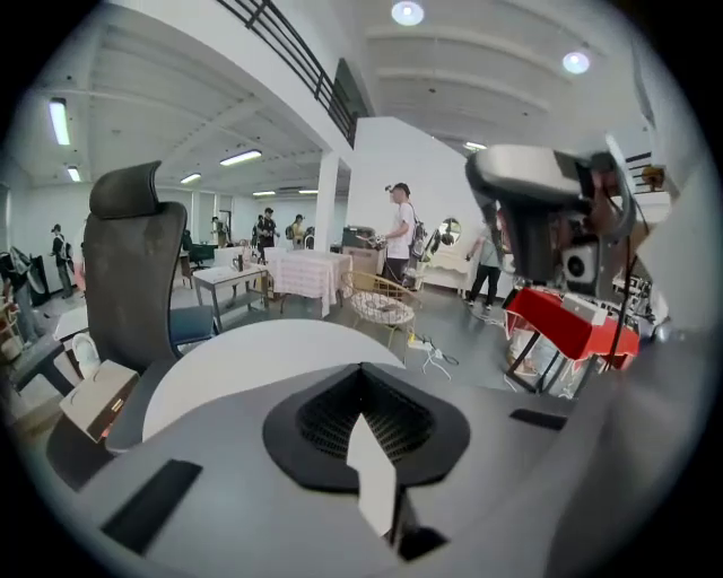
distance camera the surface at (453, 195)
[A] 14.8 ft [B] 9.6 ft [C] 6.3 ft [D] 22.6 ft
B
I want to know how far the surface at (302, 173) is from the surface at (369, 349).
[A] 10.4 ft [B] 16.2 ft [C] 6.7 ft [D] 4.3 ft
B
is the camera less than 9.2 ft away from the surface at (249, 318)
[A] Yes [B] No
A
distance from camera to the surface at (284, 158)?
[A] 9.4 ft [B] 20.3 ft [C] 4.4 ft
A
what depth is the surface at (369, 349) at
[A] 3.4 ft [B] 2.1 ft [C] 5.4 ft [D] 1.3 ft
D
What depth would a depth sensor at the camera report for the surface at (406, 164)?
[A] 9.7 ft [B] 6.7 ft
A
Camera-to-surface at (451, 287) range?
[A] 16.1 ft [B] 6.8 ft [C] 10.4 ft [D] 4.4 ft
C
